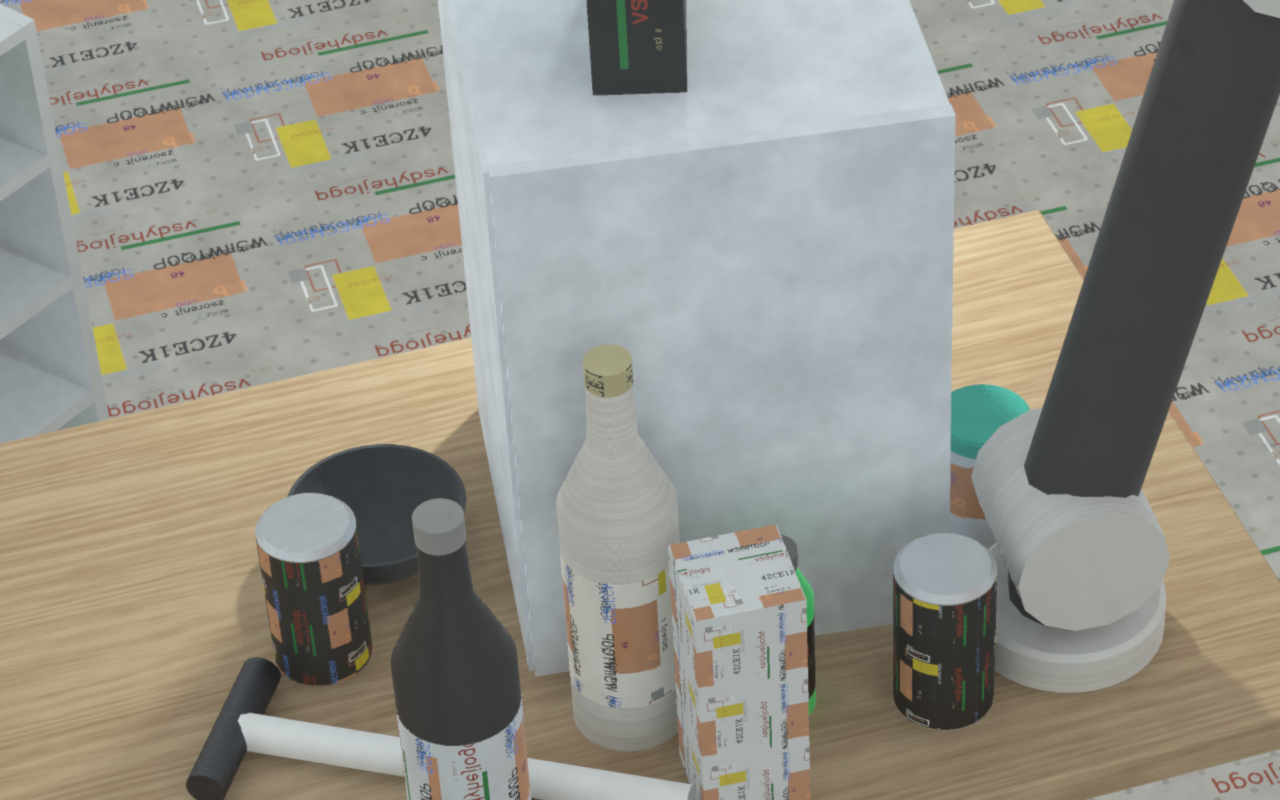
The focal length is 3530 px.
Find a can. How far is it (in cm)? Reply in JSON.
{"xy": [314, 589], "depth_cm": 229.6}
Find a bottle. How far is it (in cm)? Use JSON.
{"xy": [456, 677], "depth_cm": 207.6}
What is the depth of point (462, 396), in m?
2.581
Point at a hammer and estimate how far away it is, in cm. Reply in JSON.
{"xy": [369, 750], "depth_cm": 228.0}
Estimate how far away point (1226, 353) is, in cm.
380.3
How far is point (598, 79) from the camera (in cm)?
213.7
